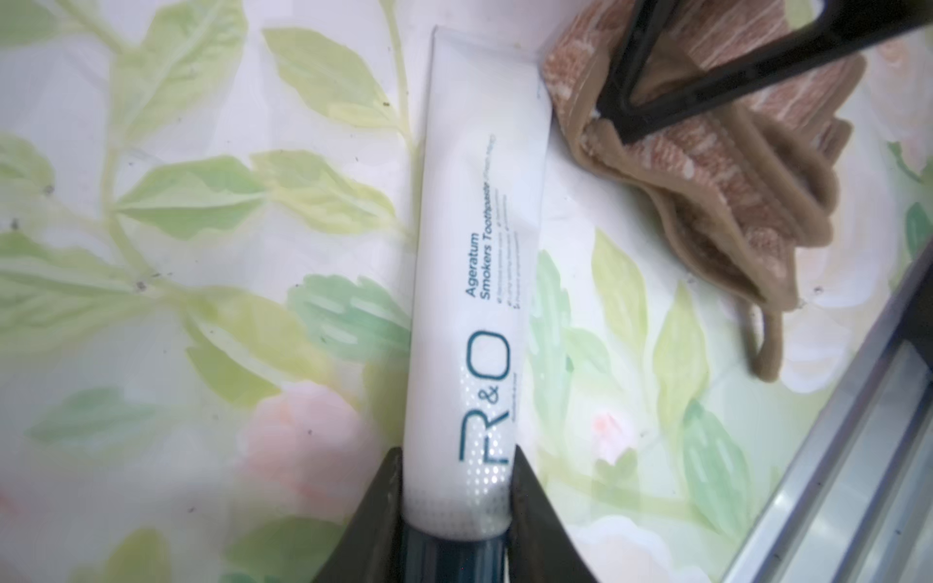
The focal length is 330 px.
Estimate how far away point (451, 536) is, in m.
0.074
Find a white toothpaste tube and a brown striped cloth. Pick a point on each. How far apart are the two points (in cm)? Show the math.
White toothpaste tube: pixel (487, 102), depth ~ 11.1 cm
Brown striped cloth: pixel (734, 173), depth ~ 11.0 cm
Offset across the image ~ 8.6 cm
Depth offset = 11.1 - 11.0 = 0.1 cm
Total distance = sqrt(offset across the image**2 + depth offset**2) = sqrt(8.6**2 + 0.1**2) = 8.6 cm
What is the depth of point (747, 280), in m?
0.121
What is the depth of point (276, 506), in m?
0.085
